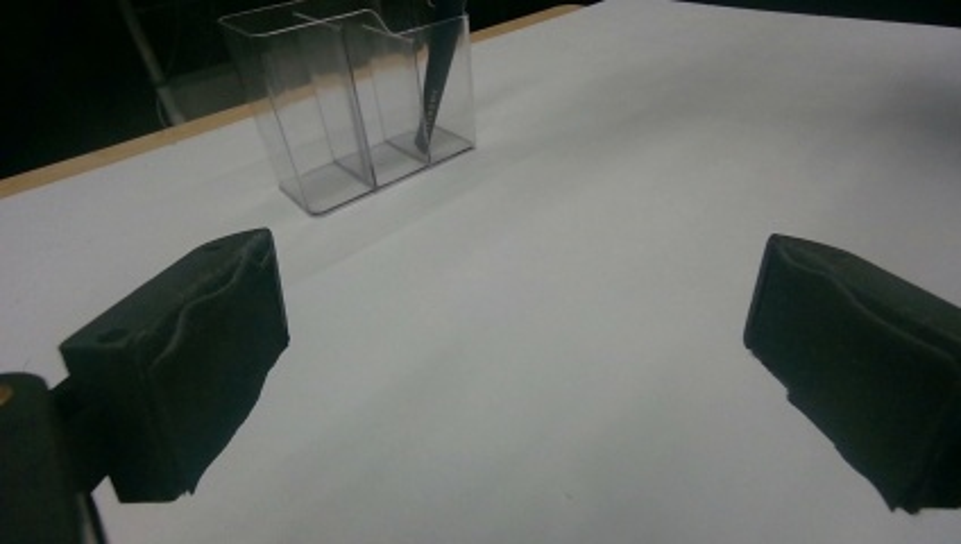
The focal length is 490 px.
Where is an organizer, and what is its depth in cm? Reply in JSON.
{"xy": [332, 57], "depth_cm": 25.1}
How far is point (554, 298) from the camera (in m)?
0.227
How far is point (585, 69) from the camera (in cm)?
47.1
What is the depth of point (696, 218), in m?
0.269
